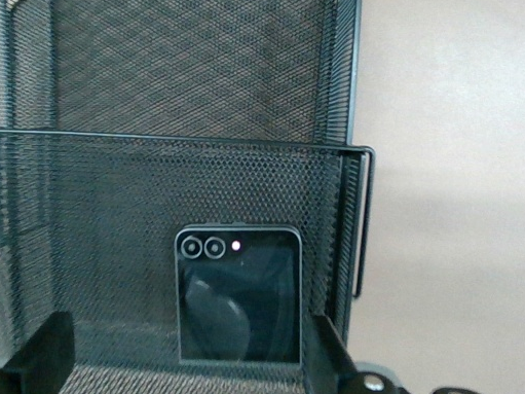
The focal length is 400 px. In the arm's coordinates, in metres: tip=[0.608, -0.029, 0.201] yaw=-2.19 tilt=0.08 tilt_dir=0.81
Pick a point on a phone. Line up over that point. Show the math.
Phone: at (239, 271)
Going straight down, the gripper lands at: (208, 273)
Offset right in the image: about 0.017 m
Offset up in the image: about 0.001 m
Image right, in the arm's axes = (cos(yaw), sin(yaw)) = (cos(-2.19), sin(-2.19)) = (-0.580, -0.814)
Image up, in the arm's axes = (-sin(yaw), cos(yaw)) = (0.814, -0.580)
Move = offset right * image right + offset up * image up = 0.017 * (-0.580, -0.814) + 0.001 * (0.814, -0.580) = (-0.009, -0.014) m
New position = tip + move = (0.608, -0.029) + (-0.009, -0.014) = (0.599, -0.043) m
Distance to move = sqrt((-0.009)^2 + (-0.014)^2) = 0.017 m
Already lined up (within 0.02 m)? 0.017 < 0.02, so yes
